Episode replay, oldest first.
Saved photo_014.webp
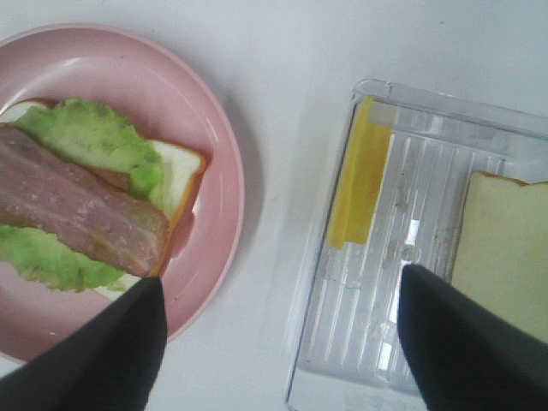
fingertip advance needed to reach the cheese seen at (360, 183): 15.7 centimetres.
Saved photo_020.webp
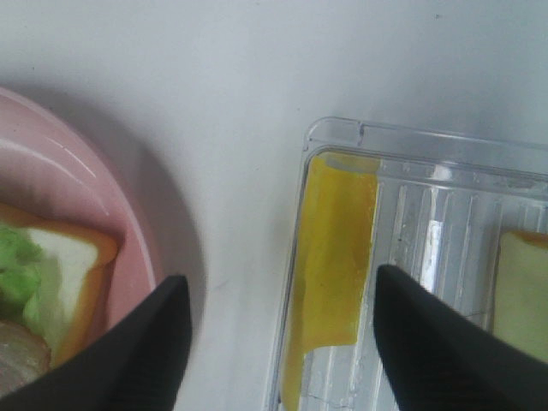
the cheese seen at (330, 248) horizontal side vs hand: Right.
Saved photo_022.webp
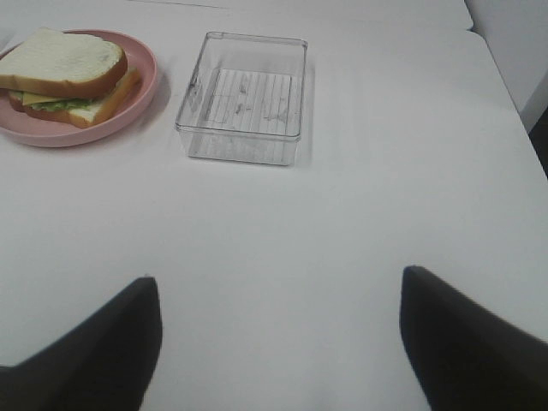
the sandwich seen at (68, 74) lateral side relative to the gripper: Left.
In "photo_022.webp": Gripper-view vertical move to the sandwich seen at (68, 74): Up.
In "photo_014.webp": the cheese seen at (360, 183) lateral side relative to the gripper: Right.
